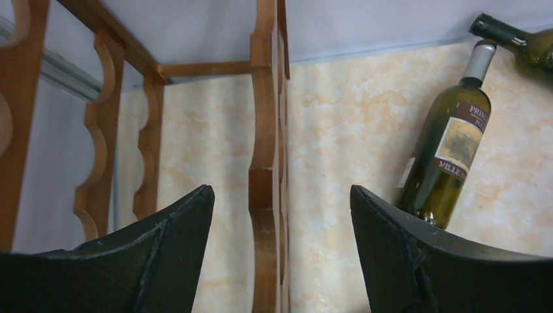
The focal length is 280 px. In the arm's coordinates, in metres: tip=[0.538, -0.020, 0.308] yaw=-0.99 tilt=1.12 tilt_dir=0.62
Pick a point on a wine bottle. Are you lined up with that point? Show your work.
Wine bottle: at (456, 122)
Going straight down, the gripper lands at: (299, 215)
Gap right in the picture ≈ 0.206 m
Gap up in the picture ≈ 0.114 m
Picture right, in the arm's axes = (cos(yaw), sin(yaw)) = (cos(-0.99), sin(-0.99)) = (0.549, -0.836)
Picture up, in the arm's axes = (-sin(yaw), cos(yaw)) = (0.836, 0.549)
Move = gap right · picture right + gap up · picture up = 0.206 · (0.549, -0.836) + 0.114 · (0.836, 0.549) = (0.208, -0.110) m
Goal = tip + move = (0.538, -0.020) + (0.208, -0.110) = (0.746, -0.130) m
Distance to move = √(0.208² + (-0.110)²) = 0.235 m
Lined up (within 0.02 m)? 0.235 ≥ 0.02, so no
